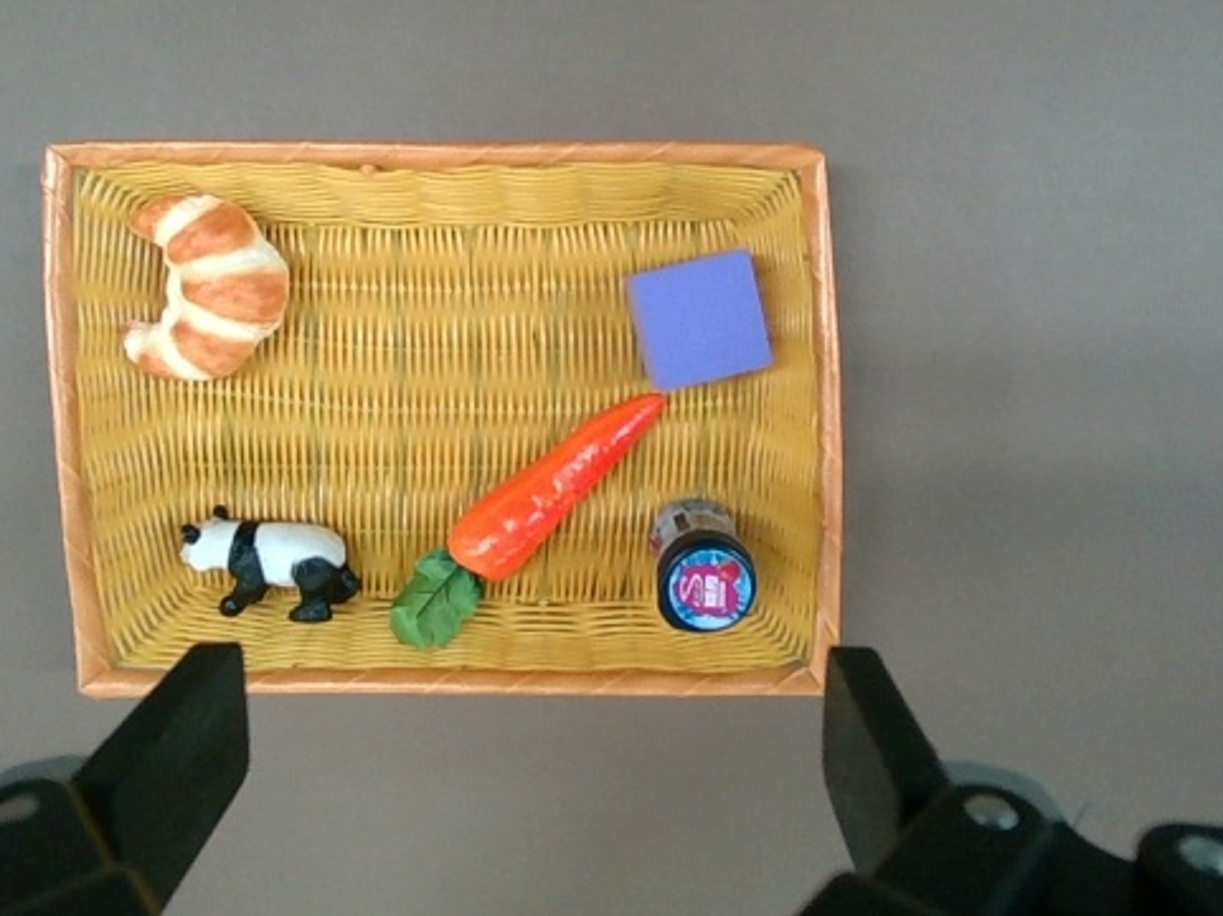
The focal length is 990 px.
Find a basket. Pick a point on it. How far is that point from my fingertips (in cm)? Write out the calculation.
Where the fingertips would meet: at (534, 704), depth ≈ 16.4 cm
Basket: at (455, 333), depth ≈ 55.5 cm
Ahead = object depth - fingertip depth = 55.5 - 16.4 = 39.1 cm
Right of the fingertips ≈ -6.9 cm
Down from the fingertips ≈ -6.2 cm
Distance = √(ahead² + right² + down²) = √(39.1² + (-6.9)² + (-6.2)²) = 40.2 cm
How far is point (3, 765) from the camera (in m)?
0.566
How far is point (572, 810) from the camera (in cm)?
57.4
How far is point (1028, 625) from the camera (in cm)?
57.3
